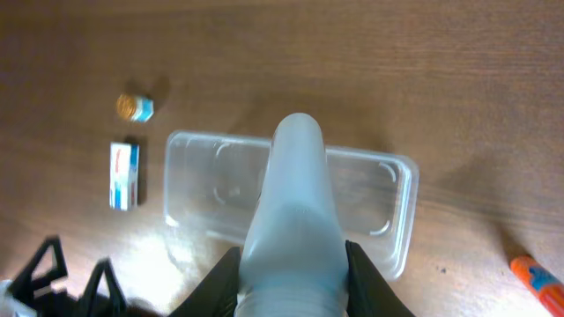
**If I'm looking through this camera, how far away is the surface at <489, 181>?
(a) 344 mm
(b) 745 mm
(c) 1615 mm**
a

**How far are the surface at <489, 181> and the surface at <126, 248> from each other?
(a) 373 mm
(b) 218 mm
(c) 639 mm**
c

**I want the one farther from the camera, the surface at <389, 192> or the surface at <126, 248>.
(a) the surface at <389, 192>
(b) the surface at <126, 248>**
b

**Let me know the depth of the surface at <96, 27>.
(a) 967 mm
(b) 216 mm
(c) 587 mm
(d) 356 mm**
c

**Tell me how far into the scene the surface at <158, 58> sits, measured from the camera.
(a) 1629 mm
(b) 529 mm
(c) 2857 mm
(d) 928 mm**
b

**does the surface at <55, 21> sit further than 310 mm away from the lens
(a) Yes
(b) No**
a

